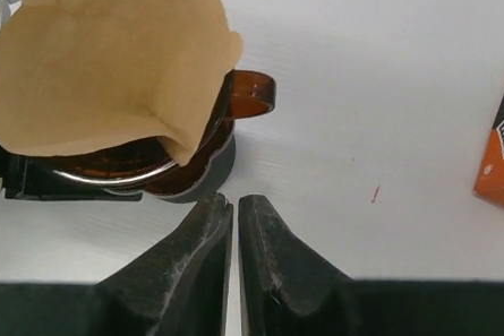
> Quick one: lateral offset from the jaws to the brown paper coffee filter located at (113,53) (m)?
Left 0.050 metres.
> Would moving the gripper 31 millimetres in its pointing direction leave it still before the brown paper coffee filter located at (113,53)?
Yes.
